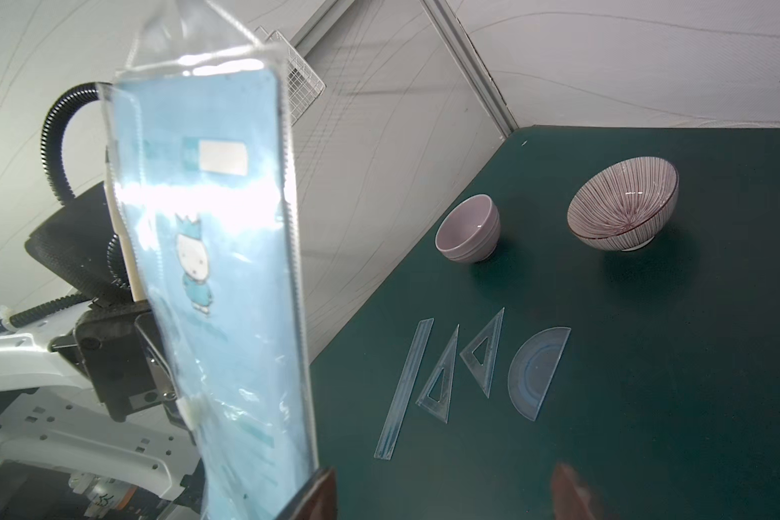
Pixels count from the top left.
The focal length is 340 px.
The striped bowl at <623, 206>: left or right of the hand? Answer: right
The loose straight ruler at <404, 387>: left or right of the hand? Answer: left
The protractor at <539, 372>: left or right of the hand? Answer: right
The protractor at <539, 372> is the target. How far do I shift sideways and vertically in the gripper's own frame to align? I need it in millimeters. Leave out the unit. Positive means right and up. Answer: 109, -154
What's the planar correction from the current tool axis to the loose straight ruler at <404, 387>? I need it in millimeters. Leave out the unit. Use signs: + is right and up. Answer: -56, -257
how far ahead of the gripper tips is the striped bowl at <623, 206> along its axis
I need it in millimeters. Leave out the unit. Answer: 347
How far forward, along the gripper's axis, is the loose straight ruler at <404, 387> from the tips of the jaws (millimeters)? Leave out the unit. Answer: 332
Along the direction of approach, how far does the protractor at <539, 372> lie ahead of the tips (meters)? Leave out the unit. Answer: 0.239
